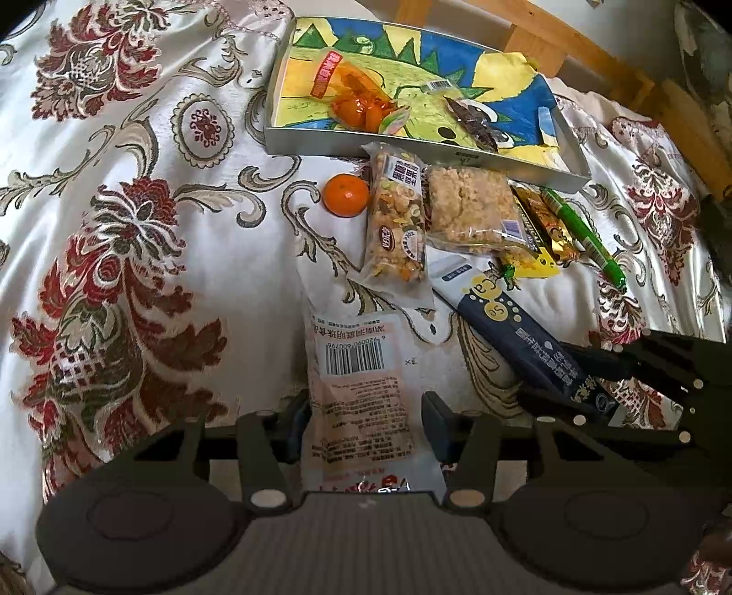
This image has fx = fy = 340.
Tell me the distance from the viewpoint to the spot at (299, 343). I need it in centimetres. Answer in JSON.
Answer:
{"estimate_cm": 17.9}
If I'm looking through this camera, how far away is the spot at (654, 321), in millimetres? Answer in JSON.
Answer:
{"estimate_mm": 256}
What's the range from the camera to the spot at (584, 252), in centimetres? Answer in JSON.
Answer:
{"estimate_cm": 28.0}
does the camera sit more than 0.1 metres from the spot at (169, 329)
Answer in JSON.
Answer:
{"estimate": true}
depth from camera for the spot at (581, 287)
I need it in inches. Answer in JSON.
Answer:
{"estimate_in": 9.3}
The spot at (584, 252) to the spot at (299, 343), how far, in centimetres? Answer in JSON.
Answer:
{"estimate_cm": 28.1}
